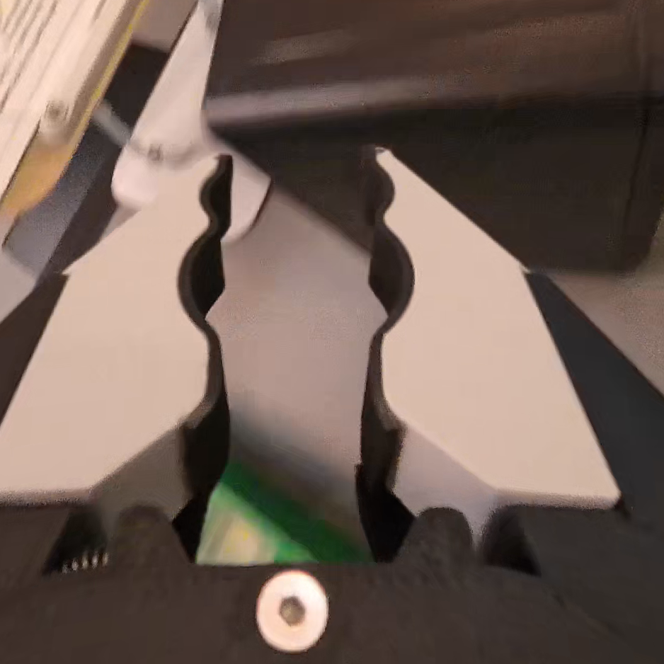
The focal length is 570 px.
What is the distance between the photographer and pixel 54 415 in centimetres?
7.2

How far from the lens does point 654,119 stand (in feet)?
0.527

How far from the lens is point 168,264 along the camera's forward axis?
0.309 ft

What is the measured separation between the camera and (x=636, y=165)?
191 mm

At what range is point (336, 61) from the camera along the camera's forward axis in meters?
0.183
